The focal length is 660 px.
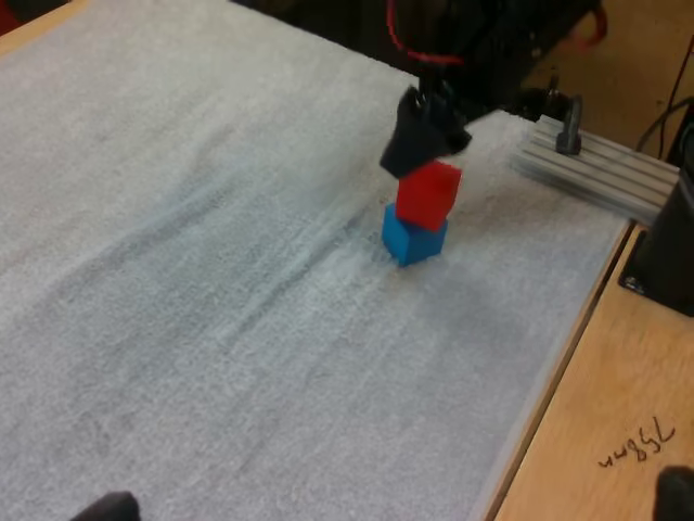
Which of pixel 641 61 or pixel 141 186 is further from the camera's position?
pixel 641 61

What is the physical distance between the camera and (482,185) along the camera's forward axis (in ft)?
2.192

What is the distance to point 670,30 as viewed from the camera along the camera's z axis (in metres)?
1.349

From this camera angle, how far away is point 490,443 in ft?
1.572

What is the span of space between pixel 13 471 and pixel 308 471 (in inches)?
7.65

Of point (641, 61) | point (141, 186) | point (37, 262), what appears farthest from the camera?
point (641, 61)

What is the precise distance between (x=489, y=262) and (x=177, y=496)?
32.6cm

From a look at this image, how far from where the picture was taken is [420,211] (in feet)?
1.800

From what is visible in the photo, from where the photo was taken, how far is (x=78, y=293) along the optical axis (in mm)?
539

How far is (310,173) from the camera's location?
0.659 m

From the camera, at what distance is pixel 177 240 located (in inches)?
23.07

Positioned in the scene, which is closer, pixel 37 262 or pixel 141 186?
pixel 37 262

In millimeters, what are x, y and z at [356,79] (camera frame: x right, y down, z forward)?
(-5, -226, 776)

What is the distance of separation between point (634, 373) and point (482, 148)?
29.4 centimetres

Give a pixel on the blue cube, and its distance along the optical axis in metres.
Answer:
(412,242), 0.564 metres

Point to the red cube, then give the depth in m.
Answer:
(428, 194), 0.532 m

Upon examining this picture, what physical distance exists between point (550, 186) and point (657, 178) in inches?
4.10

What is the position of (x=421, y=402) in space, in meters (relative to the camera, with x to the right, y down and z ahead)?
(0.045, 0.097, 0.497)

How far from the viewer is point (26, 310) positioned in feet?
1.721
